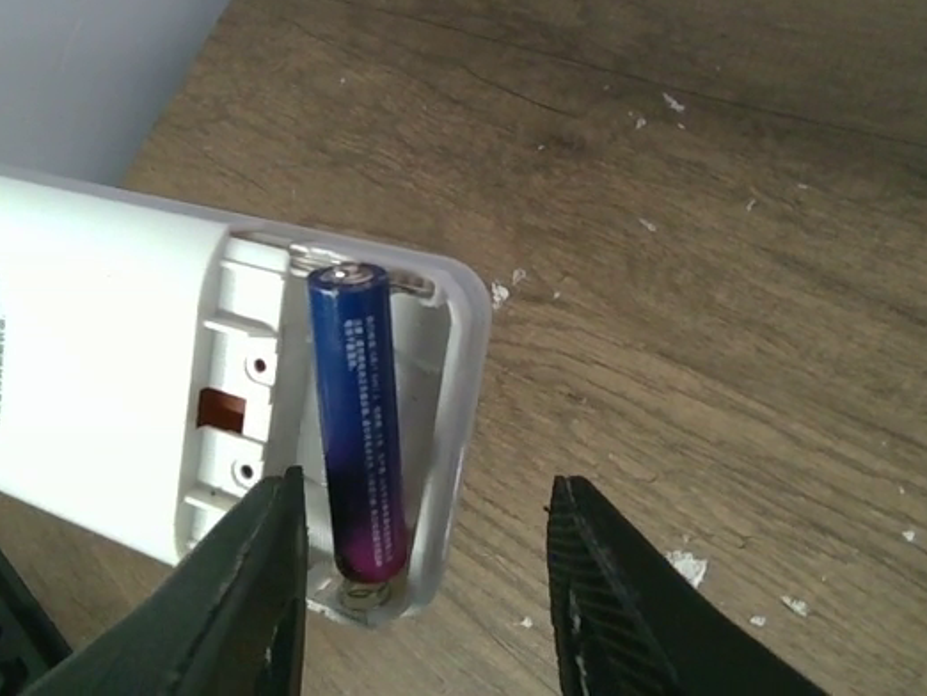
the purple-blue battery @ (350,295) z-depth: 3.2 inches
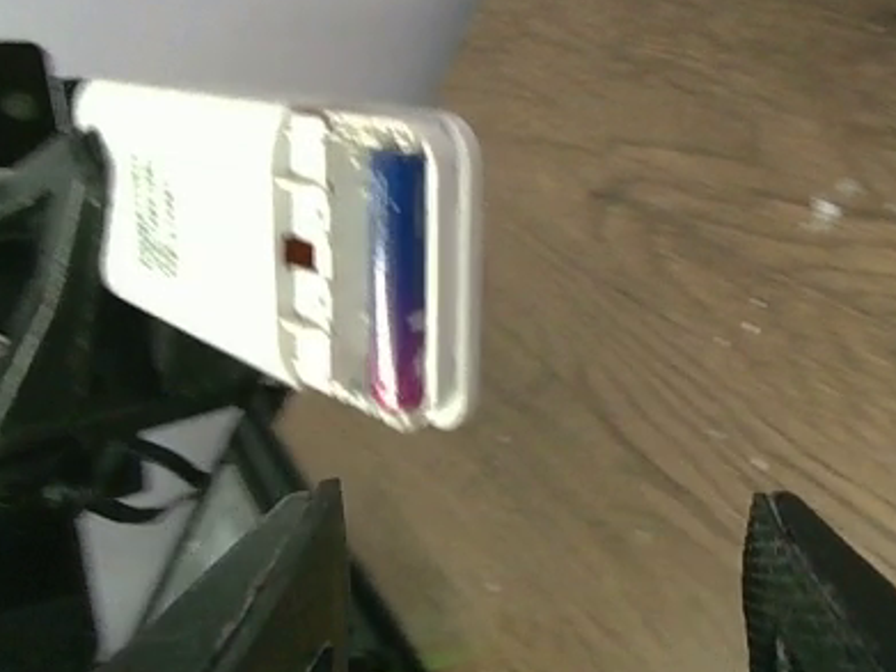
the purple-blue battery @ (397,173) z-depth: 5.5 inches
